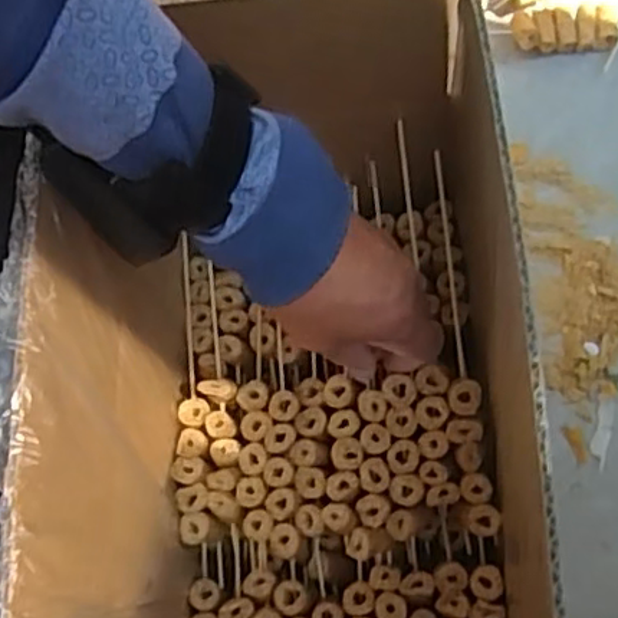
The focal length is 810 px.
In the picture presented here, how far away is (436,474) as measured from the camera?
1.516 ft

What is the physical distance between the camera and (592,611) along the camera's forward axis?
1.854 ft

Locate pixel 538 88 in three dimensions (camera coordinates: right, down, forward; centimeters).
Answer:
(20.2, -19.2, 71.5)

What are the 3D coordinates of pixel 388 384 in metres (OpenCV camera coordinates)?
(0.047, 0.045, 0.471)

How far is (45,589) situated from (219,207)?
6.73 inches

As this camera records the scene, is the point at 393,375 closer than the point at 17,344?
No

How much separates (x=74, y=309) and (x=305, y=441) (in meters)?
0.17

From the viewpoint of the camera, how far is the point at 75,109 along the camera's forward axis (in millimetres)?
312

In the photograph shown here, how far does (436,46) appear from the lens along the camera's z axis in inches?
17.00

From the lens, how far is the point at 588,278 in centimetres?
65.0

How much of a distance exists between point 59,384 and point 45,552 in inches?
2.90

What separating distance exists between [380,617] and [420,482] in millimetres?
83

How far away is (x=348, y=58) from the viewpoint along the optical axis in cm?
43.1

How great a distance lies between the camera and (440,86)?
46.3 cm

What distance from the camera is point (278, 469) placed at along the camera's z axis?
1.589 ft

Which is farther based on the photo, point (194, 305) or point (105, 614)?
point (194, 305)

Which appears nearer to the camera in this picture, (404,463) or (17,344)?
(17,344)

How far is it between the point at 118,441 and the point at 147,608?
84 mm

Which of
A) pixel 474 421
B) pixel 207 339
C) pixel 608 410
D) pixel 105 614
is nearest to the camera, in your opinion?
pixel 105 614

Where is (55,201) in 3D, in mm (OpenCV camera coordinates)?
(-115, -48, 378)

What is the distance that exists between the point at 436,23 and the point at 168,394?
0.26 metres

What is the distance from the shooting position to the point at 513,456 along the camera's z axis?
0.45m

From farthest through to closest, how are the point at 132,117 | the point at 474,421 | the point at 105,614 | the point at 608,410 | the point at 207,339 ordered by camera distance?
the point at 608,410, the point at 207,339, the point at 474,421, the point at 105,614, the point at 132,117
